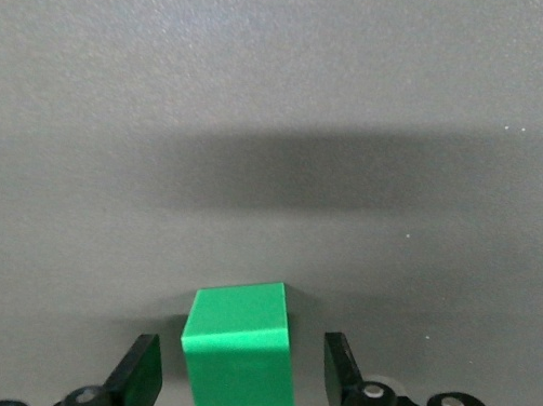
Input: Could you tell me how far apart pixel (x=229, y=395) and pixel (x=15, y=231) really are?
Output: Around 4.0in
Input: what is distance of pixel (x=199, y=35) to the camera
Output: Around 5.5in
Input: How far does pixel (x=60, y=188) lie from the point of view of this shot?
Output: Around 6.1in
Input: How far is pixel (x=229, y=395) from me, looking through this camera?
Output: Around 5.4in
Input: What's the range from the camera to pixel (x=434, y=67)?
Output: Around 5.7in
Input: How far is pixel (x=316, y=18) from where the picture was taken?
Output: Around 5.5in
